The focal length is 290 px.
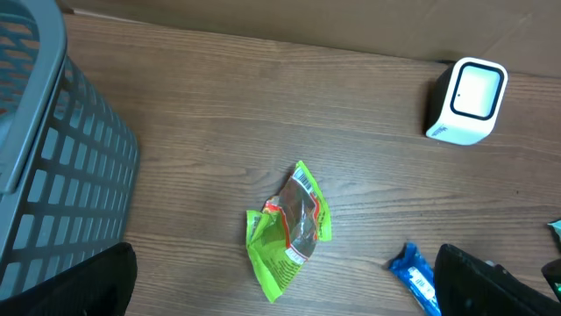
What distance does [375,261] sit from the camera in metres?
0.456

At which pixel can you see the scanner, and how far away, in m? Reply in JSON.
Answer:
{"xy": [470, 100], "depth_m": 0.456}

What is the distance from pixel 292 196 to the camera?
17.08 inches

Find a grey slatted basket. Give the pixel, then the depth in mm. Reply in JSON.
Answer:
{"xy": [44, 158], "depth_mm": 241}

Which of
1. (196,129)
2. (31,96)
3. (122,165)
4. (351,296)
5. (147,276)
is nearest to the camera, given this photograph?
(147,276)

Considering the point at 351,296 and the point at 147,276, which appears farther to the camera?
the point at 351,296

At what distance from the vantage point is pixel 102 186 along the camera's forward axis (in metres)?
0.352

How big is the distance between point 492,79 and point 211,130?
47.0 cm

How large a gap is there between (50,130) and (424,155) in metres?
0.525

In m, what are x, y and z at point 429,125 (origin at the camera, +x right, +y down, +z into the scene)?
(0.258, -0.060, 0.498)

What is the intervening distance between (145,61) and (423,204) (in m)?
0.560

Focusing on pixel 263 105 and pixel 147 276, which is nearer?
pixel 147 276

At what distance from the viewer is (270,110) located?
51.1cm

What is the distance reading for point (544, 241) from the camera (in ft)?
1.566

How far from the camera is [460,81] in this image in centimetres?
45.5

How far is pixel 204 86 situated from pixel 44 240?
34.1cm

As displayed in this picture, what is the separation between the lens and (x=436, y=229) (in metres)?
0.474

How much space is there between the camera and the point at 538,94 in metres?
0.547

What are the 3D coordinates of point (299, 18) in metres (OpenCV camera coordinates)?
(0.030, -0.245, 0.495)
